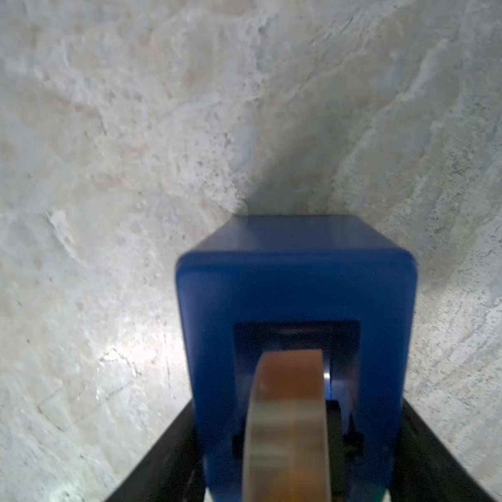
Could you work out how far sideways the hand has to go to line up with the tape dispenser at 295,283? Tell me briefly.
Answer:
My estimate is 0.1 cm right.
Please tell me how far I should go up or down in the tool frame to center on the tape dispenser at 295,283. Tell me briefly.
Answer:
Approximately 5.2 cm up.
